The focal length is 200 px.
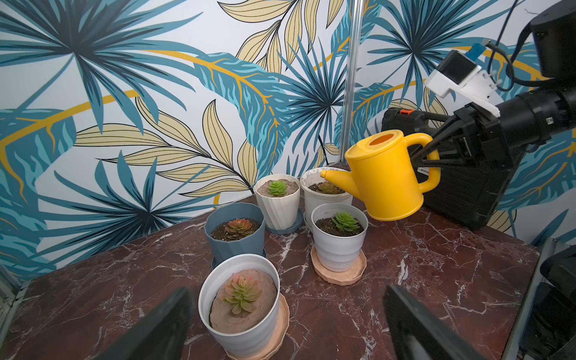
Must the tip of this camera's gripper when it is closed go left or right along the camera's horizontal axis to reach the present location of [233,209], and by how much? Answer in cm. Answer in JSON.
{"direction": "left", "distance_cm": 14.2}

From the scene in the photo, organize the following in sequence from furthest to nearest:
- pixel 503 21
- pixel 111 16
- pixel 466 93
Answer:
pixel 503 21, pixel 111 16, pixel 466 93

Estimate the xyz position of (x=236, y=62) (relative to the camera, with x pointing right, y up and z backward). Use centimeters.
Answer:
(-16.2, 34.5, -64.0)

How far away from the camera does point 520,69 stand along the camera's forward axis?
527 mm

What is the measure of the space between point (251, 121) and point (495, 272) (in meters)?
0.789

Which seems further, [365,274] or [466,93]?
[365,274]

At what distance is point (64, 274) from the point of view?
504 millimetres

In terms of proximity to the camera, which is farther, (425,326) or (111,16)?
(111,16)

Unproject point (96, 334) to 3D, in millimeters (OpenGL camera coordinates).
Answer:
(-367, -279, -387)

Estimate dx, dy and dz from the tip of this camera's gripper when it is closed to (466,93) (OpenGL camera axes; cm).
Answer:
(22.6, 15.1, -15.9)

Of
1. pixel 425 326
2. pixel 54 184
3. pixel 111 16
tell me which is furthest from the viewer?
pixel 54 184

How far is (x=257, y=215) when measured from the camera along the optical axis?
50.4cm

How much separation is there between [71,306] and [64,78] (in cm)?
46.3

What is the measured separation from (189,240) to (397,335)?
0.620 m

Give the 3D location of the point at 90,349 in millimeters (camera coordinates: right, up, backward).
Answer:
(-359, -290, -367)

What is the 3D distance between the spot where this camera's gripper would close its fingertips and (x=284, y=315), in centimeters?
36.8

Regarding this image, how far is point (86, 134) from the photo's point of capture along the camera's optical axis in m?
0.488

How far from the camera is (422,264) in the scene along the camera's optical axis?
0.505 meters

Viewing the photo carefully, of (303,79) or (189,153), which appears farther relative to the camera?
(303,79)

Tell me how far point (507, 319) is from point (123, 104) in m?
0.957

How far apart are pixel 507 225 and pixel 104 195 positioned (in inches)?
47.04

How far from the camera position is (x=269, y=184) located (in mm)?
603

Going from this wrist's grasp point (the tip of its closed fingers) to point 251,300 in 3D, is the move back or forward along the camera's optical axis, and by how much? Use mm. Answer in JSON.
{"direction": "forward", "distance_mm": 231}

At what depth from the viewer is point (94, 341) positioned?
0.376 metres

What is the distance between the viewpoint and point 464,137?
10.57 inches

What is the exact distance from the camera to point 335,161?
3.588 ft

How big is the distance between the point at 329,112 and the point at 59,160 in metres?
0.912
